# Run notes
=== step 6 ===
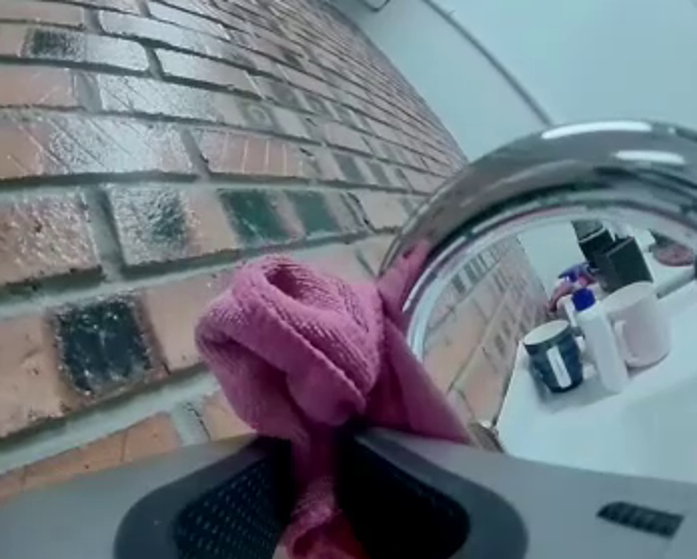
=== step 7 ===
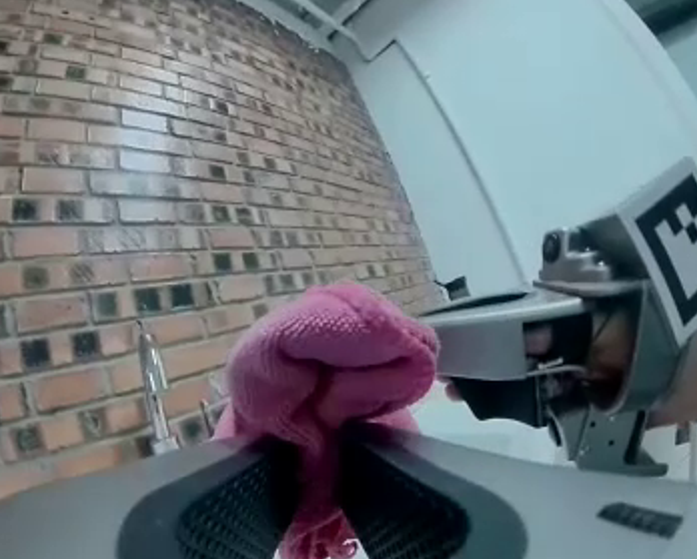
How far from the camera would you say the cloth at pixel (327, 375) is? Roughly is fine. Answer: I'd say 10 cm.
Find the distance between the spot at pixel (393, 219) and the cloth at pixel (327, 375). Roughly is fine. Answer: Roughly 132 cm.
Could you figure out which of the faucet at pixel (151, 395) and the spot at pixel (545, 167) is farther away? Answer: Probably the spot at pixel (545, 167).
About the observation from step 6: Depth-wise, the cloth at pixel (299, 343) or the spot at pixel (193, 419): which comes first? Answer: The cloth at pixel (299, 343) is nearer the lens.
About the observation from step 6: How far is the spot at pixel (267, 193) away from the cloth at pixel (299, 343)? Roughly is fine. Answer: Somewhere around 17 cm.
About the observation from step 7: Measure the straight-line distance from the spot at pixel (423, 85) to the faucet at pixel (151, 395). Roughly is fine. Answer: About 179 cm apart.
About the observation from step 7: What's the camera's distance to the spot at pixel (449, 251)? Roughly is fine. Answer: The camera is 148 cm from the spot at pixel (449, 251).
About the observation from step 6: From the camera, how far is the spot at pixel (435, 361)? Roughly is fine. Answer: 30 cm from the camera.
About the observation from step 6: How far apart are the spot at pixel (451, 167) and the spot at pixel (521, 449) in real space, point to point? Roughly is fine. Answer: Just about 80 cm.
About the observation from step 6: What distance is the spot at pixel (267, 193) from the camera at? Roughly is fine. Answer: Roughly 23 cm.
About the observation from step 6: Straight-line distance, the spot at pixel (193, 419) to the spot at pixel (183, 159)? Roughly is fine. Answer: Somewhere around 17 cm.
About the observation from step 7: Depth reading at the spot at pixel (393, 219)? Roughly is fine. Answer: Roughly 137 cm.
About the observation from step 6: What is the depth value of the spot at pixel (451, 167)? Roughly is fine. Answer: The camera is 89 cm from the spot at pixel (451, 167).
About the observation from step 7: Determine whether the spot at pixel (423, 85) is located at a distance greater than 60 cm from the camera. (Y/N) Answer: Y.
